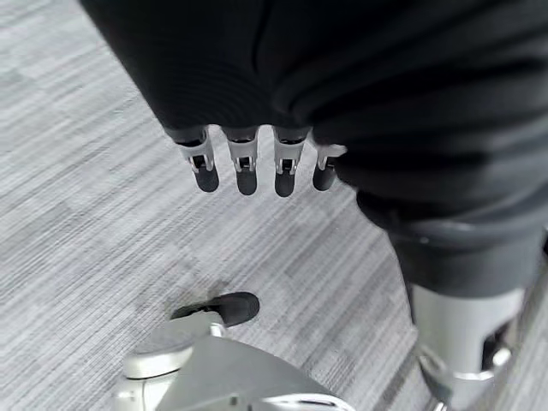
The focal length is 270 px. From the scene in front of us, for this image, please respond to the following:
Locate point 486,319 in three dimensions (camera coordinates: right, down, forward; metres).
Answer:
(0.071, 0.034, 0.091)

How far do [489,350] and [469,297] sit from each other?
3.2 centimetres

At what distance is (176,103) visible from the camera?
6.8 centimetres

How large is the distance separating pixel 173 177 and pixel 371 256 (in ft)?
1.74

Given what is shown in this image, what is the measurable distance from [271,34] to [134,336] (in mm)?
609

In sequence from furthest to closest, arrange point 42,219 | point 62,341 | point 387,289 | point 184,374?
1. point 387,289
2. point 42,219
3. point 62,341
4. point 184,374

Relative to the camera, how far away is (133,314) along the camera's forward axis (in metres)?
0.53

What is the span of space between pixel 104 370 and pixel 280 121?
61.6cm

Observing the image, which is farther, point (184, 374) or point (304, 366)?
point (304, 366)

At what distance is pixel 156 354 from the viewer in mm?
273

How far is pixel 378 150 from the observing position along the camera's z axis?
54 millimetres

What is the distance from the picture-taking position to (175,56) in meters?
0.05

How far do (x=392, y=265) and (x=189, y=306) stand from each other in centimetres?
51.6

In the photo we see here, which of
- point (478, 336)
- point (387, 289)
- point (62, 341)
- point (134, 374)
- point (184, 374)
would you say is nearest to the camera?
point (478, 336)

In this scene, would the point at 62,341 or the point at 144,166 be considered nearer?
the point at 62,341

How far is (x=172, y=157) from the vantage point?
2.060 feet

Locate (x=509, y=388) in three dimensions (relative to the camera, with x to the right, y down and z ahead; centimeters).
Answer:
(63.8, 46.2, 72.3)

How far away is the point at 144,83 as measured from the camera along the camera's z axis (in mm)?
62

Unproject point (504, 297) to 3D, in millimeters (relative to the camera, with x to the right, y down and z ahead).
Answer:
(73, 25, 85)

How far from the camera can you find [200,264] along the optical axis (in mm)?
582

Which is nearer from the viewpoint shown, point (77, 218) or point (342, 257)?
point (77, 218)

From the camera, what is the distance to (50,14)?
618 millimetres

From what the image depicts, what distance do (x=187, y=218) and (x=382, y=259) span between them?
503mm
